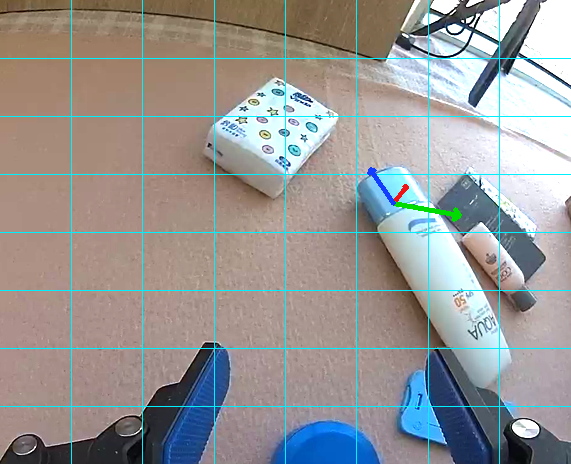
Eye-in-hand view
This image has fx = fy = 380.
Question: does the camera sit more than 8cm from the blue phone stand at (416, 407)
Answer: yep

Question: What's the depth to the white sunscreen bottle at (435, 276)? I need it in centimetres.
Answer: roughly 19.8cm

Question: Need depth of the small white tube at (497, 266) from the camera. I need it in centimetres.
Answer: roughly 23.3cm

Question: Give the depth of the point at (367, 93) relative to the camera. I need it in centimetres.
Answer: roughly 31.7cm

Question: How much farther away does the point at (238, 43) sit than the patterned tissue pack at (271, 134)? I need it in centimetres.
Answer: roughly 9.5cm

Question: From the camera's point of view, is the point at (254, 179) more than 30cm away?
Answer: nope

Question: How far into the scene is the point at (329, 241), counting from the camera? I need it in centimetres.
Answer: roughly 22.2cm

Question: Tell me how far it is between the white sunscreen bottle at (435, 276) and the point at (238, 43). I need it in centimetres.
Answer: roughly 25.5cm

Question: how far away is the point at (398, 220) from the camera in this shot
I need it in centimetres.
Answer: roughly 21.2cm

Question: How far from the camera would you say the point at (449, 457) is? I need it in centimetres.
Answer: roughly 16.8cm

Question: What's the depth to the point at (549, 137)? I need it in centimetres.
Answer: roughly 41.8cm

